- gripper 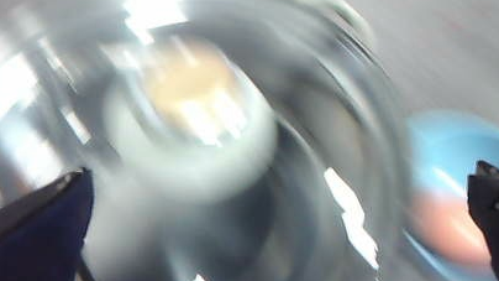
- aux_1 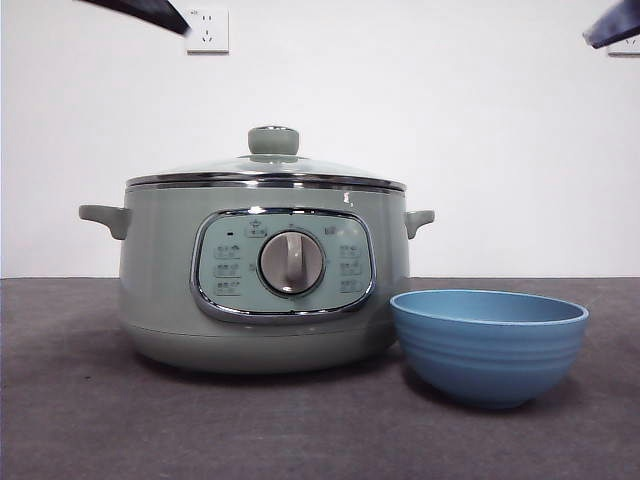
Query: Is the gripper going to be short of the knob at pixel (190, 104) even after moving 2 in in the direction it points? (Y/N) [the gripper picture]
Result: Y
